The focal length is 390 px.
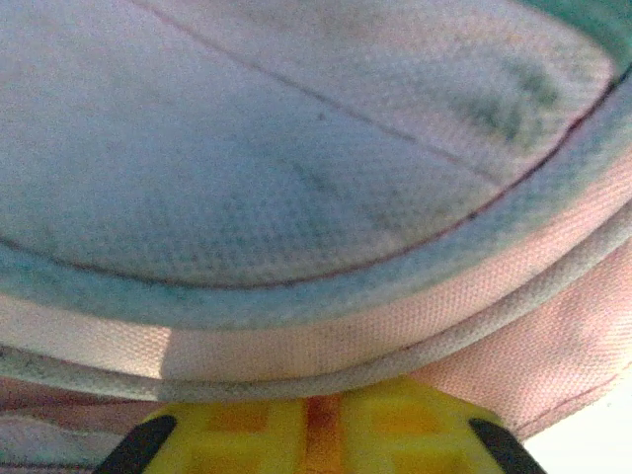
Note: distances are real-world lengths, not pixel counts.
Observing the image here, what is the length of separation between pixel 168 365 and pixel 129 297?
0.016 meters

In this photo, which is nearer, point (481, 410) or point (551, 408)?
point (481, 410)

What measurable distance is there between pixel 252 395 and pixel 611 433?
156 mm

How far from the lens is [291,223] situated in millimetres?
68

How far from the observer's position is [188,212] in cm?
6.7

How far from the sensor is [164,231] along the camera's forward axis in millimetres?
67

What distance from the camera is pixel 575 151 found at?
7.0 centimetres

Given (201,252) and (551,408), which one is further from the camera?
(551,408)

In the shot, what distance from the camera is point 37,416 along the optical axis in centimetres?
8.6

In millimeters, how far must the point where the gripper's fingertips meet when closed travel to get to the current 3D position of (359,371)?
22

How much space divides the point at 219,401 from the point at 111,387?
0.074ft

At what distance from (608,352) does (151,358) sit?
0.098m

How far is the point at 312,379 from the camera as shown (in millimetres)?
74

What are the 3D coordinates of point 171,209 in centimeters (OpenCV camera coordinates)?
(-2.5, -0.5, 6.7)

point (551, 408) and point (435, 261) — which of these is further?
point (551, 408)

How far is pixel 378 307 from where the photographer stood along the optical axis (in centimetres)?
7.2

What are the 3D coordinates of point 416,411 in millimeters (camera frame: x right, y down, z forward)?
(18, 31, 68)

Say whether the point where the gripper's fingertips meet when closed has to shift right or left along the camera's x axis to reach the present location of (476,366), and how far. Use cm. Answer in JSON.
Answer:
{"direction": "right", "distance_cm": 3.4}

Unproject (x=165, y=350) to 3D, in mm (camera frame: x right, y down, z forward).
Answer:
(-28, 21, 70)

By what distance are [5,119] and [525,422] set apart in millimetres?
125

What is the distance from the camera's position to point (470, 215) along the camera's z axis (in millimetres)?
70

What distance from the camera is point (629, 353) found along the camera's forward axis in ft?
0.281

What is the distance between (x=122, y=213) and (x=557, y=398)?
102 millimetres

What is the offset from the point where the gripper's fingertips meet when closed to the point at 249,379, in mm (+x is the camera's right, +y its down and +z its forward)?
(-14, -7, -20)

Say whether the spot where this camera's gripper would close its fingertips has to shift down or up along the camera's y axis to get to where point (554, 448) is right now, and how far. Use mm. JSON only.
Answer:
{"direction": "down", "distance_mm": 47}
